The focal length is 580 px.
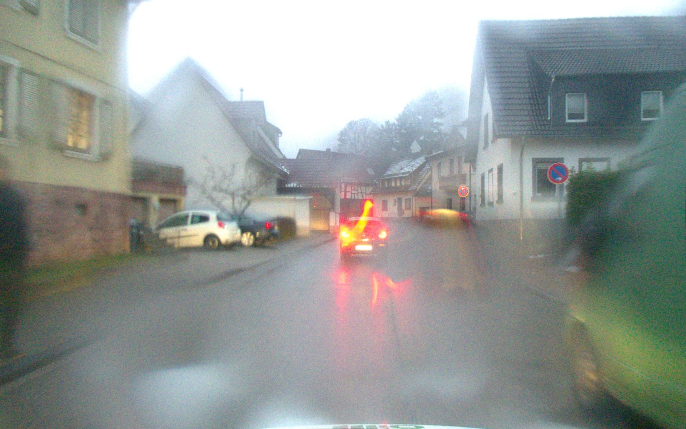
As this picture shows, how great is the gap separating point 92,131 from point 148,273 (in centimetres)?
443

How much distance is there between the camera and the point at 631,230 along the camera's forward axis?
13.7ft

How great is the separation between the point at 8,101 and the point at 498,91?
61.1 ft

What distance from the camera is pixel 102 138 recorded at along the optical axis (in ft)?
50.5

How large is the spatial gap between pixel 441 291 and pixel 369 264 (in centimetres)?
675

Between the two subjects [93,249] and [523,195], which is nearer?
[93,249]

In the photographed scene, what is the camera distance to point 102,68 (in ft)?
50.5

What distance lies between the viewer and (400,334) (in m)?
7.52

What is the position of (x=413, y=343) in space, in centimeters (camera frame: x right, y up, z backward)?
(79, -155, -709)

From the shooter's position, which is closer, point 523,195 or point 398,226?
point 398,226

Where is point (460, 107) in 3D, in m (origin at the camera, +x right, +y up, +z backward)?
(6.36, 5.64, -32.82)

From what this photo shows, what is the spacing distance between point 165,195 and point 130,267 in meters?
11.2

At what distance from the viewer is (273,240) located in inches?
926

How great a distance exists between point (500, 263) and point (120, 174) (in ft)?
40.3

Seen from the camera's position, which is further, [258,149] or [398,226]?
[258,149]

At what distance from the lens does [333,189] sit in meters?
46.3

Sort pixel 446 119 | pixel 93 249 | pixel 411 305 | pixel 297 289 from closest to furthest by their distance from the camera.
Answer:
pixel 411 305
pixel 297 289
pixel 93 249
pixel 446 119

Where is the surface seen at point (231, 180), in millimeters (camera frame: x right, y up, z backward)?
(-6843, 1719, -33786)

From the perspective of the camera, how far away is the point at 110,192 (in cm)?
1580

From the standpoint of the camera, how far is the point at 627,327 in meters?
3.99

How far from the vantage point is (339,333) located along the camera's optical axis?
7.54 m

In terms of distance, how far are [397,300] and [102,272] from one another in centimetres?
625

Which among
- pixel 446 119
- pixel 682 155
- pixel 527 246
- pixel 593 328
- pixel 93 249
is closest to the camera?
pixel 682 155
